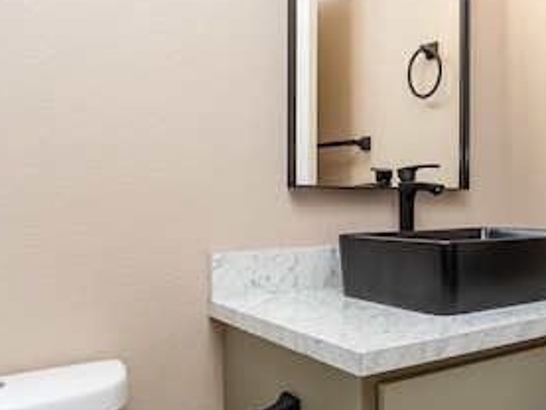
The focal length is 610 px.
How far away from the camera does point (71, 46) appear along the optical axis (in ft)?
4.02

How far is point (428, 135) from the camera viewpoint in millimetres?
1566

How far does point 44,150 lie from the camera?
1201 mm

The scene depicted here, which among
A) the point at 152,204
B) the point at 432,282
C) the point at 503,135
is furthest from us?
the point at 503,135

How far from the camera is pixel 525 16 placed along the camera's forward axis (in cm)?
164

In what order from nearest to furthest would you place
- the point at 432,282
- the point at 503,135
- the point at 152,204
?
the point at 432,282
the point at 152,204
the point at 503,135

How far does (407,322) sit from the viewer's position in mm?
1020

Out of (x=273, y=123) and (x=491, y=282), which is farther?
(x=273, y=123)

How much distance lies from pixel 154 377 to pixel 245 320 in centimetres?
25

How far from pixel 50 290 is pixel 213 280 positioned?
0.30 meters

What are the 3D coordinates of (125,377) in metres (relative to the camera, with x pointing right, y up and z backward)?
(-0.25, -0.30, -1.13)

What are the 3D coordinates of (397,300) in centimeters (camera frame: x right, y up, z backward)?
(24, -18, -115)

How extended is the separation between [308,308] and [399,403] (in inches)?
13.4

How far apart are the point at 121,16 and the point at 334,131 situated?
0.50m

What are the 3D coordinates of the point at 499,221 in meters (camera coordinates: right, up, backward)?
(0.66, -0.05, -1.68)

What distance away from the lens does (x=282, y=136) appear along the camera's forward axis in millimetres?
1400

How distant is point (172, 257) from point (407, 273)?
48 cm

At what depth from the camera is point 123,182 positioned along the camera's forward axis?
4.13ft

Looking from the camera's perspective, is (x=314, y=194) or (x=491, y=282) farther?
(x=314, y=194)

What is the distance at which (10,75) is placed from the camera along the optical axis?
1182mm

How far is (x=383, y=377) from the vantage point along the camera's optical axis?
876mm

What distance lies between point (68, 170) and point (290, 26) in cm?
56

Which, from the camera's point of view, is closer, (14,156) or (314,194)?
(14,156)
